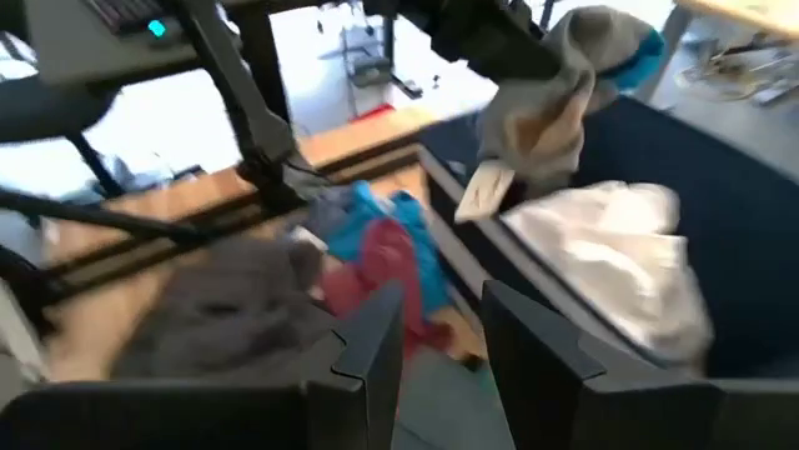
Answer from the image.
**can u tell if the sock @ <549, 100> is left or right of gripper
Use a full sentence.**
To grasp the sock @ <549, 100>, the jaws have to slide right.

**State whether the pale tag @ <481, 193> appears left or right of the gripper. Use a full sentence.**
To line up with the pale tag @ <481, 193>, the gripper must shift right.

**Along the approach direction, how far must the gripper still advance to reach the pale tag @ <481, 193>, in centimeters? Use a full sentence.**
The remaining forward travel before the fingers are even with the pale tag @ <481, 193> is 16.0 cm.

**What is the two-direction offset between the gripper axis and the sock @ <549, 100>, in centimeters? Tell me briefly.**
It's 7.3 cm right and 4.2 cm up.

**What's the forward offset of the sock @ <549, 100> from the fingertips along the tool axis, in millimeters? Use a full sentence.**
To be level with the sock @ <549, 100>, the gripper must still advance 152 mm.

